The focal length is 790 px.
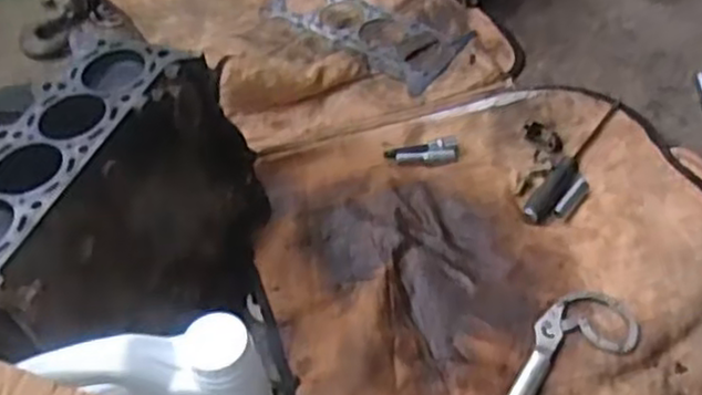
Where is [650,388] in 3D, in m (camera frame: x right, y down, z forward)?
(0.322, 0.206, 0.835)

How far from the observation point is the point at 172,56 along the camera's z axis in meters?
0.858

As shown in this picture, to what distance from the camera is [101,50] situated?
0.889 metres

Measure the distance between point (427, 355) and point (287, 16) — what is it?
628 mm

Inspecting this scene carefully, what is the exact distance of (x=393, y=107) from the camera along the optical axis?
110.9cm

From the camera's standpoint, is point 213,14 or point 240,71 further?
point 213,14

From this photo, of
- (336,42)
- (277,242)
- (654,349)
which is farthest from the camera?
(336,42)

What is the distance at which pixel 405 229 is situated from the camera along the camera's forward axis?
38.80 inches

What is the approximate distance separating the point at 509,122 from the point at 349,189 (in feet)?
0.811

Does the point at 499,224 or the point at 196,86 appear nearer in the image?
the point at 196,86

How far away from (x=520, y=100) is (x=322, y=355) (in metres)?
0.494

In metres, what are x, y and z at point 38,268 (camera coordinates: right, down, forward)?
(-0.281, 0.064, 0.725)

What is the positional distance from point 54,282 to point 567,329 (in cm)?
54.1

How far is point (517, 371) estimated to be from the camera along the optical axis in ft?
2.790

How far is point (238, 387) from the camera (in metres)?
0.592

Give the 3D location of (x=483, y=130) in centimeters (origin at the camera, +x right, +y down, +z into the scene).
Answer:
(18.2, -9.3, 108.0)

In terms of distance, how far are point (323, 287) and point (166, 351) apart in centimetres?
34.7

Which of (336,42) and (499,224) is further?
(336,42)

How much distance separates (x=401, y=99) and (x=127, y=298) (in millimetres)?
500

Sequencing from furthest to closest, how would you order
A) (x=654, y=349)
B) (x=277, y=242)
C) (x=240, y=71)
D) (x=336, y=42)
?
1. (x=336, y=42)
2. (x=240, y=71)
3. (x=277, y=242)
4. (x=654, y=349)

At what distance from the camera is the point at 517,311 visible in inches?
35.61

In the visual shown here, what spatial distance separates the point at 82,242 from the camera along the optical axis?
2.539ft

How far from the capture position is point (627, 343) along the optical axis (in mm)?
858
